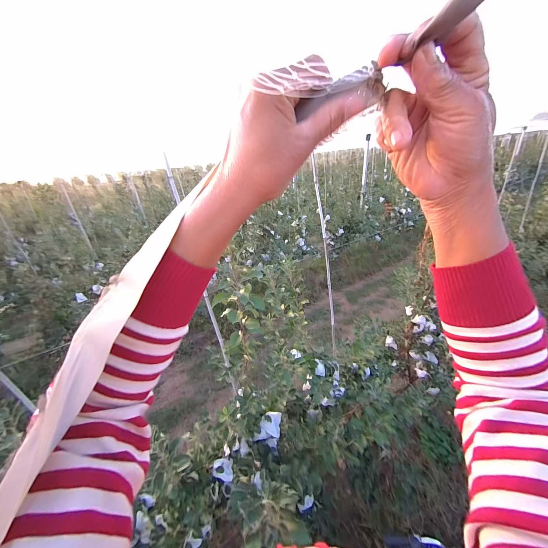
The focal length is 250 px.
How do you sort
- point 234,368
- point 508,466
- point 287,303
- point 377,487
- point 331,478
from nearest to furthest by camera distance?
point 508,466 → point 234,368 → point 287,303 → point 377,487 → point 331,478

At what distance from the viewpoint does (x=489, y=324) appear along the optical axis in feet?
0.77

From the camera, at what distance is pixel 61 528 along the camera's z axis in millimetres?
149

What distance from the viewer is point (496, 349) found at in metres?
0.24

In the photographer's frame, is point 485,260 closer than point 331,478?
Yes

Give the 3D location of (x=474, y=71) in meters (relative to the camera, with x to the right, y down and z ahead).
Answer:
(0.141, -0.143, 0.176)

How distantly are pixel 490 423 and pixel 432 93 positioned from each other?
28.2 centimetres

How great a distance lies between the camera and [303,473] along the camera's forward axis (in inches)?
51.58

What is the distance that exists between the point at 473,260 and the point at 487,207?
1.84 inches

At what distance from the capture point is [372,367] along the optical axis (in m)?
2.14

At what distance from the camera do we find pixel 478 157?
0.19 metres

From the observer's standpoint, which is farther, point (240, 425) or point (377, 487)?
point (377, 487)

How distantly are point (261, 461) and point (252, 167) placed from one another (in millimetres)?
1655

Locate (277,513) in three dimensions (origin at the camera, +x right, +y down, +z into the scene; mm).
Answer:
(9, 691, 720)

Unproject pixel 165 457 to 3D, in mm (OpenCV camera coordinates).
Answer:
(-429, 724, 982)

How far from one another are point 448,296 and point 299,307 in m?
1.31

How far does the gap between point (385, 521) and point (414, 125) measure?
2644mm

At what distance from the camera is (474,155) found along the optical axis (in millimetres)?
187

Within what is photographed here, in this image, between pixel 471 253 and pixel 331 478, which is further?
pixel 331 478

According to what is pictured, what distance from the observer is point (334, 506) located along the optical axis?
1.94 meters

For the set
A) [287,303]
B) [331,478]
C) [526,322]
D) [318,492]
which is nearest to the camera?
[526,322]

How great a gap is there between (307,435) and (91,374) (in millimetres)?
1556

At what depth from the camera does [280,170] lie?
0.19m
